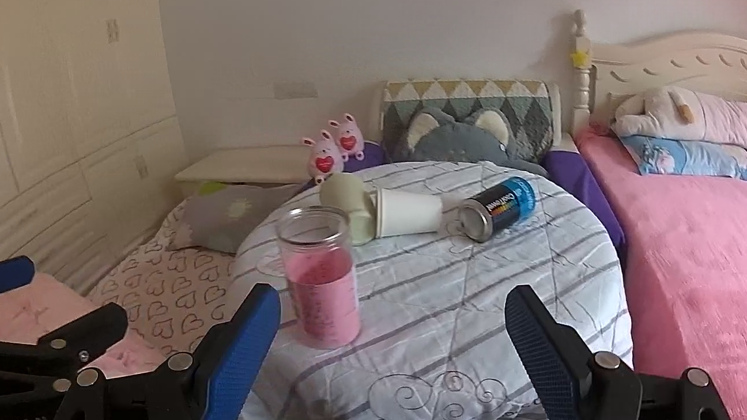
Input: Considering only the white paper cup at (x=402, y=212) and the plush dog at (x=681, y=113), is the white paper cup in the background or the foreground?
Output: the foreground
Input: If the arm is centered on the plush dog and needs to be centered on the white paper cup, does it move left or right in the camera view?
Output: left
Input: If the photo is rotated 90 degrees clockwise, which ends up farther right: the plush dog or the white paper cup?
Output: the plush dog
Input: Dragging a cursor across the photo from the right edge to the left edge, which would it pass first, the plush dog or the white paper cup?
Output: the plush dog
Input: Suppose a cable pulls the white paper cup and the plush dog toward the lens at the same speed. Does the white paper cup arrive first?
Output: yes
